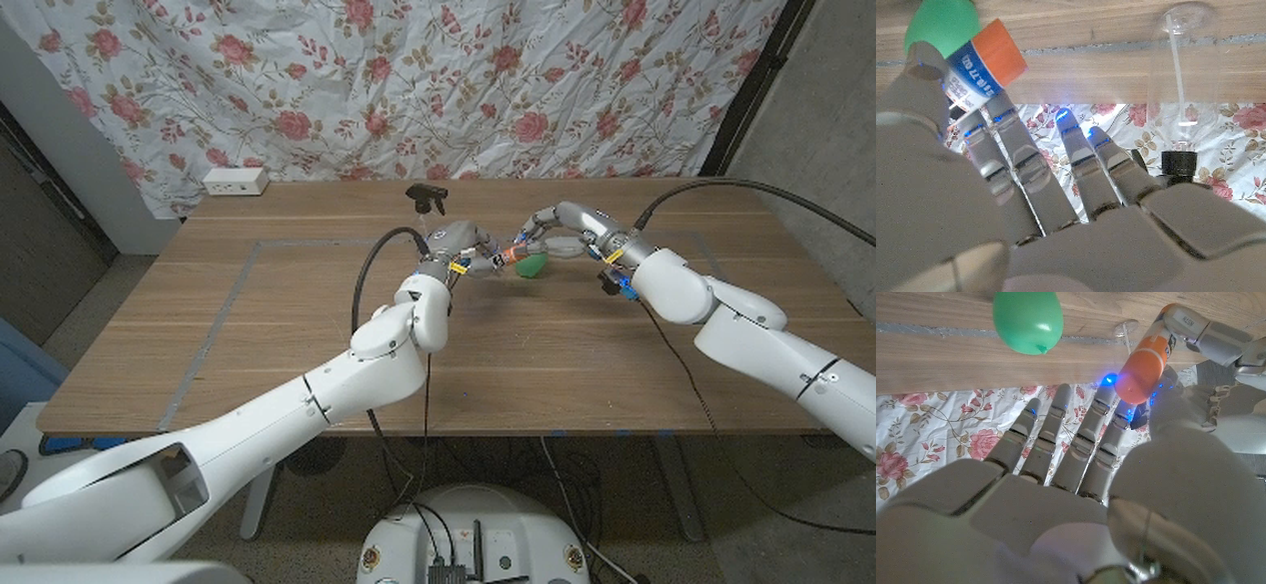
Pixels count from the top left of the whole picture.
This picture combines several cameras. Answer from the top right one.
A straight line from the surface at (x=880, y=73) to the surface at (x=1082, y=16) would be 40.3 centimetres long.
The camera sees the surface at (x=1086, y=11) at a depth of 24.9 centimetres.
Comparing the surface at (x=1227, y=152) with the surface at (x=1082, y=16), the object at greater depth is the surface at (x=1227, y=152).
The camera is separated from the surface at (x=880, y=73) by 44.5 centimetres.
